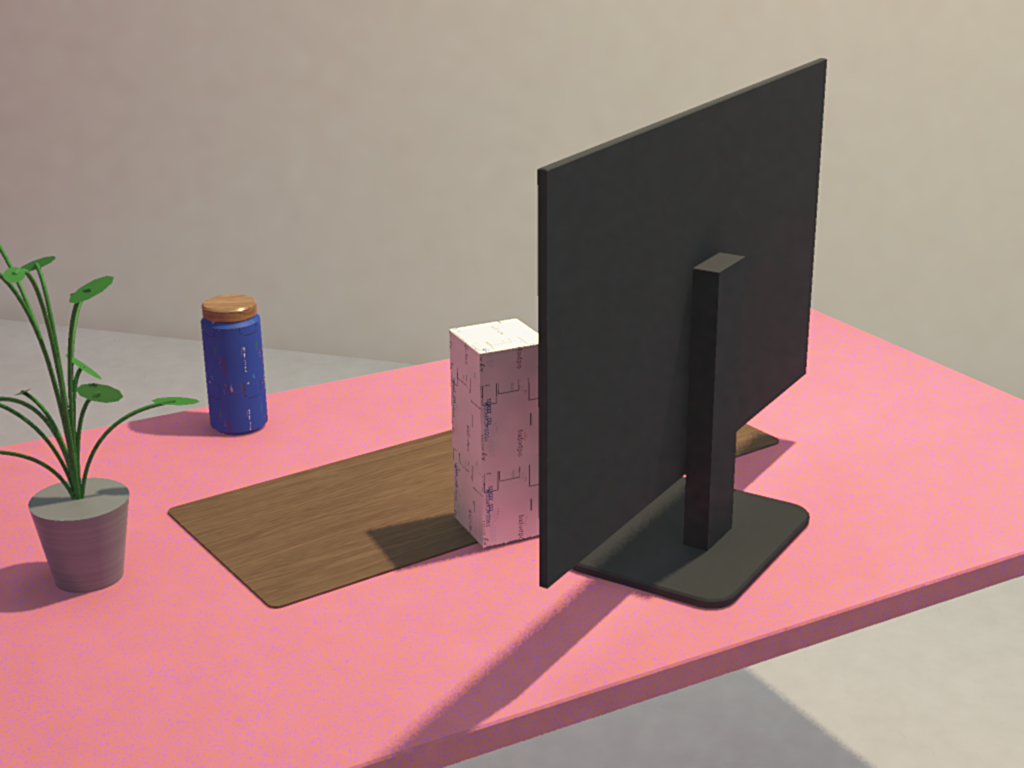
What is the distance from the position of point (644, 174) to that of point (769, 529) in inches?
16.18

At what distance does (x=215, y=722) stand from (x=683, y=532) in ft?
1.602

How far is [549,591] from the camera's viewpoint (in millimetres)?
1326

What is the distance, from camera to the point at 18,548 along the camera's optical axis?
55.63 inches

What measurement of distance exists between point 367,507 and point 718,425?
37.1 cm

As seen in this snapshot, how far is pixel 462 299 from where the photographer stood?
4.031 metres

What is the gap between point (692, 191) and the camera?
1.258 m

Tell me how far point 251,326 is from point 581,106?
88.80 inches

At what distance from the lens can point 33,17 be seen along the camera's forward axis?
4138 millimetres

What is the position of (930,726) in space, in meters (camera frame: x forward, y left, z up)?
(2.512, -0.711, -0.582)

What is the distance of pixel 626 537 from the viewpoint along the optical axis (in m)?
1.399

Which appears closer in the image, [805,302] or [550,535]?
[550,535]

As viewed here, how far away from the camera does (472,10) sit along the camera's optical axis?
3.734 meters

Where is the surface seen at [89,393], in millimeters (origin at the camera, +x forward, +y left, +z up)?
(1303, 372, -8)

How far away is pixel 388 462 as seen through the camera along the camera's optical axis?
5.187 ft

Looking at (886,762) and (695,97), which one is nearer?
(886,762)

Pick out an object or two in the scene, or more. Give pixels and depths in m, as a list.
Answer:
- box [495, 430]: 1.361 m

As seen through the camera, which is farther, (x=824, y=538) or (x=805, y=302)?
(x=805, y=302)
